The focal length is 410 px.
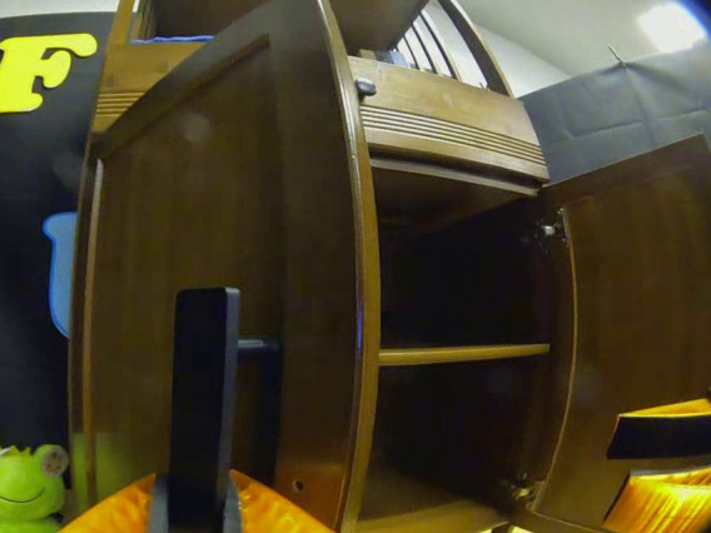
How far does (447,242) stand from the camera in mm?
771

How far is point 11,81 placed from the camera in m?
0.596

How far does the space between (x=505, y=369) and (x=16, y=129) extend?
1.087 metres

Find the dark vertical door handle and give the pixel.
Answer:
(204, 397)

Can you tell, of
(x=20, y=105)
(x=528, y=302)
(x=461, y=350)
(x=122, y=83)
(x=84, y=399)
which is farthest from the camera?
(x=20, y=105)

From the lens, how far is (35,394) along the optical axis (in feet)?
1.810

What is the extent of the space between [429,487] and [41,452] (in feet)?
2.023

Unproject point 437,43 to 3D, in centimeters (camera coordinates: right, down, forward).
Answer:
(23.1, -51.8, 72.8)

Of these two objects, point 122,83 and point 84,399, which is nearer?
point 84,399

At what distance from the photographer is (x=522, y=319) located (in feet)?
1.820

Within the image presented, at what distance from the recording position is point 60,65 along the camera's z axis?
2.208 feet

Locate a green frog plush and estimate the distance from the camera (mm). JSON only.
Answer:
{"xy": [13, 482], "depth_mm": 262}

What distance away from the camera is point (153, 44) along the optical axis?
14.07 inches

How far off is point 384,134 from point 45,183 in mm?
688

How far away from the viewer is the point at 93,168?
310mm

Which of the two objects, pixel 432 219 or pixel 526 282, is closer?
pixel 526 282

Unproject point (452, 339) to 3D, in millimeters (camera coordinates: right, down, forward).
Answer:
(190, 146, 732)

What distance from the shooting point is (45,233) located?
0.614 metres

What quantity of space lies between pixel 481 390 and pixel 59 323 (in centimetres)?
79.0
